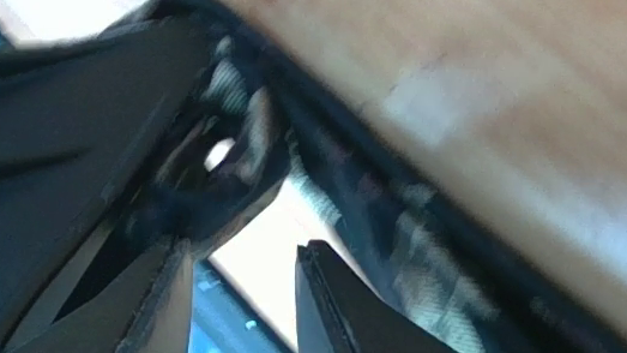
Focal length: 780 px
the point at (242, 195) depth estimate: 15.3 cm
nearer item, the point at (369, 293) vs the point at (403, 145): The point at (369, 293)
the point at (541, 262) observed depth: 13.1 cm
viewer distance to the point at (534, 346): 13.7 cm
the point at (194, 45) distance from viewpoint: 15.3 cm
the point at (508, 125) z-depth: 11.3 cm
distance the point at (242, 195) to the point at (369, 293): 4.8 cm
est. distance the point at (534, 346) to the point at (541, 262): 1.6 cm
